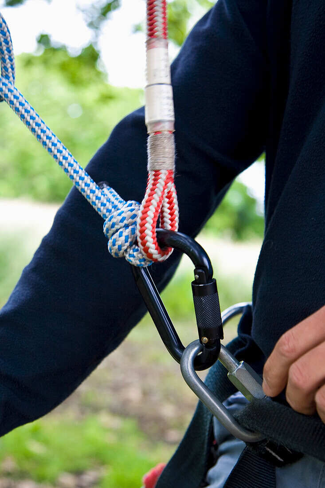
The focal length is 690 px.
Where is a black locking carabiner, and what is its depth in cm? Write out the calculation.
Pixel: (200, 301)
Endpoints: (168, 230), (204, 368)
Span in pixels = sqrt((204 - 168)^2 + (368 - 230)^2) = 143 px
Actual span ≈ 10.5 cm
Depth = focal length * actual span / span in pixels = 690 * 10.5 / 143 = 50.7 cm
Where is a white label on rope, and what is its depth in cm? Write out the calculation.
Pixel: (158, 103)
Endpoints: (158, 120), (159, 84)
Span in pixels = sqrt((159 - 158)^2 + (120 - 84)^2) = 36 px
Actual span ≈ 2.7 cm
Depth = focal length * actual span / span in pixels = 690 * 2.7 / 36 = 51.8 cm
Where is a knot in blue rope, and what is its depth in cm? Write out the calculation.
Pixel: (124, 233)
Endpoints: (120, 206), (129, 262)
Span in pixels = sqrt((129 - 120)^2 + (262 - 206)^2) = 57 px
Actual span ≈ 4.3 cm
Depth = focal length * actual span / span in pixels = 690 * 4.3 / 57 = 52.1 cm
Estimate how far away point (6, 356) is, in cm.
59.1
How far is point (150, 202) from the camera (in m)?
0.512
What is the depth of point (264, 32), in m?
0.626
